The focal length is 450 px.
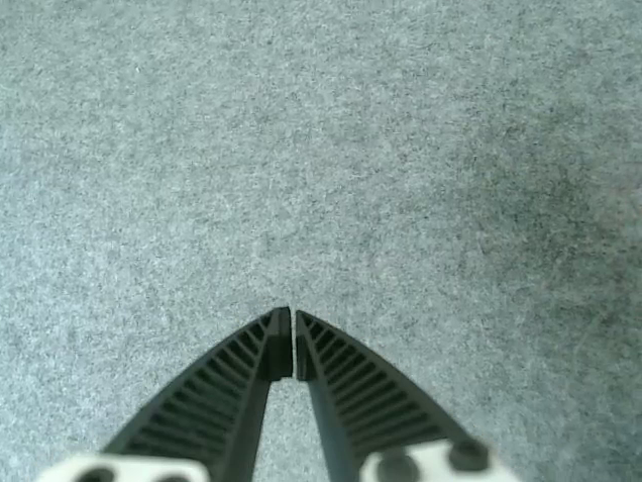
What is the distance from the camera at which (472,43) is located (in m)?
0.324

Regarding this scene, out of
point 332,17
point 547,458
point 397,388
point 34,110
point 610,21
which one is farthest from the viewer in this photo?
point 34,110

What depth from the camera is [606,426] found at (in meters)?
0.267

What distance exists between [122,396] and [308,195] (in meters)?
0.203

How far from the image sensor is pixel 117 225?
36.5 cm

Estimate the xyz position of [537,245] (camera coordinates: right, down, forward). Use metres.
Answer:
(0.138, 0.003, 0.292)

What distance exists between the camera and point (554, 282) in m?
0.286

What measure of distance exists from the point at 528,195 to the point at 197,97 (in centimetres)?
25.9

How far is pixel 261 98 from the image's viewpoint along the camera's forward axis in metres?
0.355

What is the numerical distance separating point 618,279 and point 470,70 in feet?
0.548

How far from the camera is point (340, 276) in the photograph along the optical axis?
0.317m

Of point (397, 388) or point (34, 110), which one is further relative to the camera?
point (34, 110)

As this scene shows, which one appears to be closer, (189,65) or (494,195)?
(494,195)

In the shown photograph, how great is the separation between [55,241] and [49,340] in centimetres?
8.0

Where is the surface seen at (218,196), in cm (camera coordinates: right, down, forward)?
(-7.9, -3.4, 34.9)

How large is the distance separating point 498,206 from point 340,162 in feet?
0.367

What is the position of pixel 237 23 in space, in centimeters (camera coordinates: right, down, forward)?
(-6.8, -17.6, 37.2)

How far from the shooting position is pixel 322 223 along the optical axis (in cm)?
32.6

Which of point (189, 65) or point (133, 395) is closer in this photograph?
point (133, 395)

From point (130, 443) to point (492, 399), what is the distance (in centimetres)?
25.4

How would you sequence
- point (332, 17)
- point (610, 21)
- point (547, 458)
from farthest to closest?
point (332, 17) > point (610, 21) > point (547, 458)

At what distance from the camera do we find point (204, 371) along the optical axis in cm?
10.1

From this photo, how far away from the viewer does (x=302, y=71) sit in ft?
1.152
